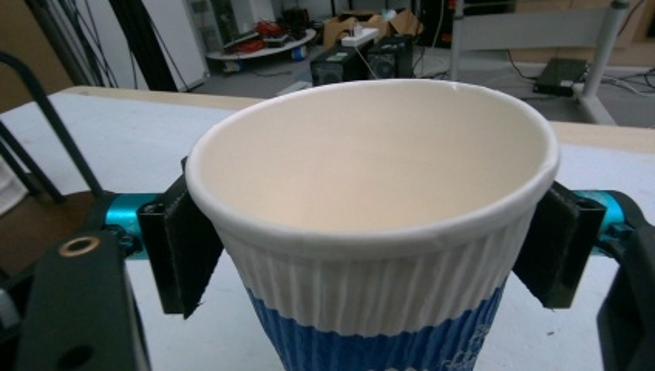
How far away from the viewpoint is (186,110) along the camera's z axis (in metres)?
0.41

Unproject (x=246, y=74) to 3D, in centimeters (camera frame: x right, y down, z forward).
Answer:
(-65.7, -88.8, 271.3)

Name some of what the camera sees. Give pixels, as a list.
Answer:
- cup (371,232)

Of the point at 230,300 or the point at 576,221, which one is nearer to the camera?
the point at 576,221

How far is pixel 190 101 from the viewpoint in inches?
18.09

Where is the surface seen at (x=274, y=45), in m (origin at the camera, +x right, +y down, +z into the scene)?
(-0.441, -1.148, 2.765)

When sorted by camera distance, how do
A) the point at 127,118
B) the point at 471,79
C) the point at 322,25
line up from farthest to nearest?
the point at 322,25, the point at 471,79, the point at 127,118

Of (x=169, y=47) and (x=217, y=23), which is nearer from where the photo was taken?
(x=169, y=47)

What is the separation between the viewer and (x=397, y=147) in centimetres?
9.8

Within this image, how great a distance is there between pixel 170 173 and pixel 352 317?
0.28 m

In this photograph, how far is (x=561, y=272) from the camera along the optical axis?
2.98 inches

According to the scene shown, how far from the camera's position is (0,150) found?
0.25 metres

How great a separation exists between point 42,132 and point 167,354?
0.42 metres

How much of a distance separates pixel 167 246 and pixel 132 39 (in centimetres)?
138.3

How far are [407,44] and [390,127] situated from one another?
1804 millimetres

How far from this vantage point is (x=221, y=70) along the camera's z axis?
9.460 ft

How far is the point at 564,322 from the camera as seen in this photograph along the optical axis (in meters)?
0.15

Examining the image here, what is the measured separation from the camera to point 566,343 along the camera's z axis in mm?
140
